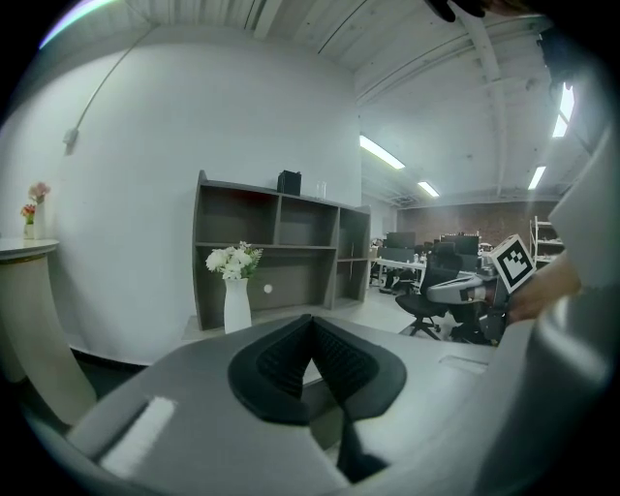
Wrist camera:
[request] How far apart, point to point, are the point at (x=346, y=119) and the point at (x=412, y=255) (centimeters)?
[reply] 251.3 centimeters
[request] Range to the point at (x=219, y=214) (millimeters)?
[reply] 562 millimeters
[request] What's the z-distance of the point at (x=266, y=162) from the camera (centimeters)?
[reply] 67.0 centimeters
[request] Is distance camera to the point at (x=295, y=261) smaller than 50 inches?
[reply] yes
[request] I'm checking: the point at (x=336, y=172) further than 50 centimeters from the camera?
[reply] yes
